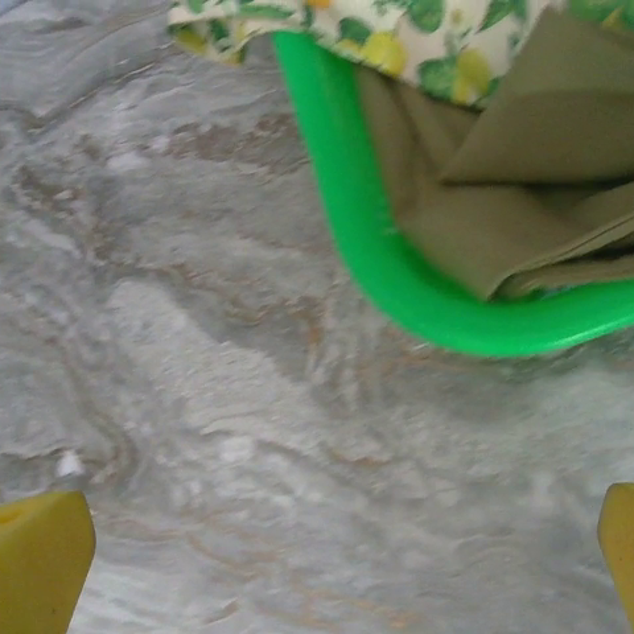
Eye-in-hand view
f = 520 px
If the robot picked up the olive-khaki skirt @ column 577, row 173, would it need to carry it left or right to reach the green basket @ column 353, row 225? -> left
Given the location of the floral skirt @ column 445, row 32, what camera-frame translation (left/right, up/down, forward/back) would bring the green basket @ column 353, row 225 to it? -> right 1.7 inches / up 3.7 inches / forward 1.3 inches
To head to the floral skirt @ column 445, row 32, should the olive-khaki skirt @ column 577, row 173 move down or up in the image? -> up
